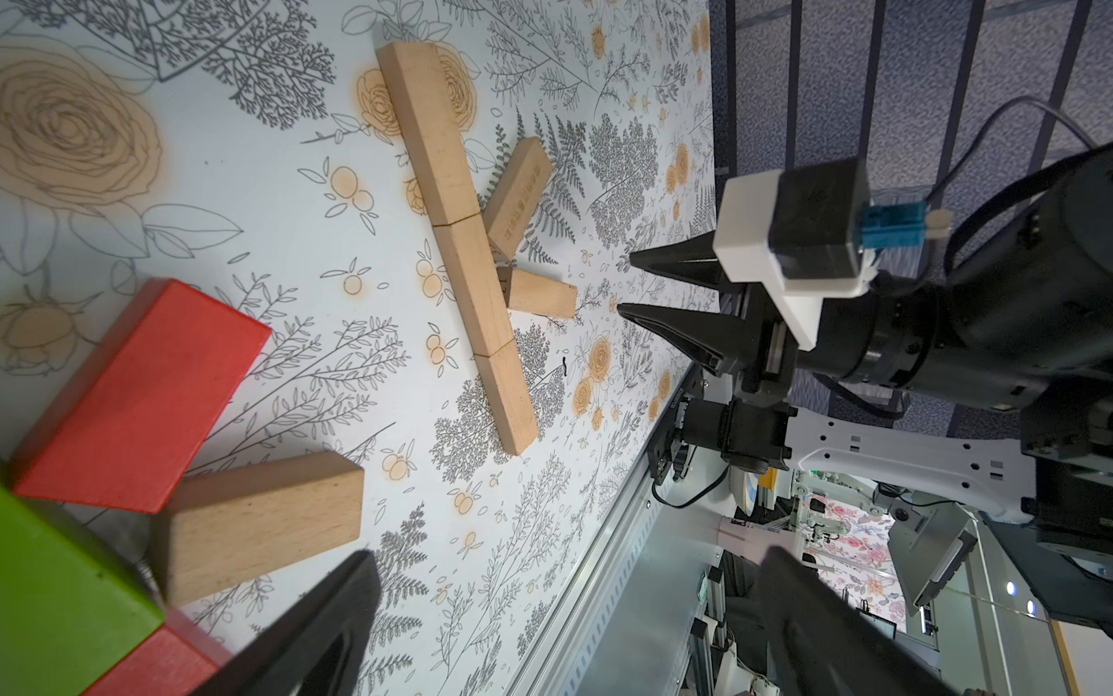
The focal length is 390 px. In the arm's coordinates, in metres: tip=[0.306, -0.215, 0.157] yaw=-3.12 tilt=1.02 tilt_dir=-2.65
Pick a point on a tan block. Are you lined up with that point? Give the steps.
Tan block: at (241, 523)
Where the gripper would land, going straight down: (336, 466)
Gap right in the image ≈ -0.033 m
Gap up in the image ≈ -0.007 m
Image right, in the arm's axes = (cos(yaw), sin(yaw)) = (cos(-3.12), sin(-3.12)) = (-1.000, -0.022)
Image up, in the arm's axes = (-sin(yaw), cos(yaw)) = (0.022, -1.000)
Move = gap right × image right + gap up × image up = -0.033 × (-1.000, -0.022) + (-0.007) × (0.022, -1.000) = (0.033, 0.008) m
Goal = tip + move = (0.306, -0.215) + (0.033, 0.008) = (0.339, -0.207) m
Length of the move = √(0.033² + 0.008²) = 0.034 m
Lined up (within 0.02 m)? 0.034 ≥ 0.02, so no
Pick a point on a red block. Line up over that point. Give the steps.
Red block: at (110, 448)
Where the gripper would land, going straight down: (336, 466)
Gap right in the image ≈ -0.060 m
Gap up in the image ≈ 0.024 m
Image right, in the arm's axes = (cos(yaw), sin(yaw)) = (cos(-3.12), sin(-3.12)) = (-1.000, -0.022)
Image up, in the arm's axes = (-sin(yaw), cos(yaw)) = (0.022, -1.000)
Move = gap right × image right + gap up × image up = -0.060 × (-1.000, -0.022) + 0.024 × (0.022, -1.000) = (0.061, -0.023) m
Goal = tip + move = (0.306, -0.215) + (0.061, -0.023) = (0.367, -0.238) m
Length of the move = √(0.061² + (-0.023)²) = 0.065 m
Already lined up (within 0.02 m)? 0.065 ≥ 0.02, so no
